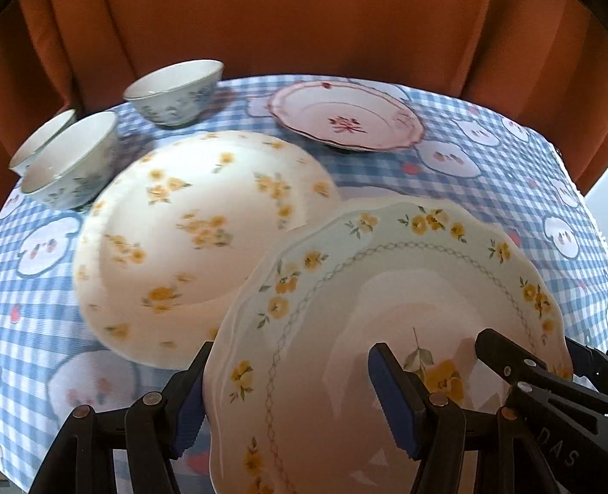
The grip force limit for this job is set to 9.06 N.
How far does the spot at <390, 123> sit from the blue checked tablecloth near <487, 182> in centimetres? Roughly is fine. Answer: 14 centimetres.
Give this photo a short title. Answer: Floral dishes before a robot gripper
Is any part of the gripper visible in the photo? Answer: Yes, its black fingers can be seen at the bottom of the photo.
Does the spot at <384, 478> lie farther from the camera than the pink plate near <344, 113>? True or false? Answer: False.
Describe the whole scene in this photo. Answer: A black gripper is at the front of a table set with floral plates and bowls. The table has a blue and white checked cloth with cartoon faces on it. Reddish-brown fabric hangs behind the table.
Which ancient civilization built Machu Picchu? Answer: The Inca civilization built Machu Picchu.
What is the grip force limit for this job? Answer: 9.06 N
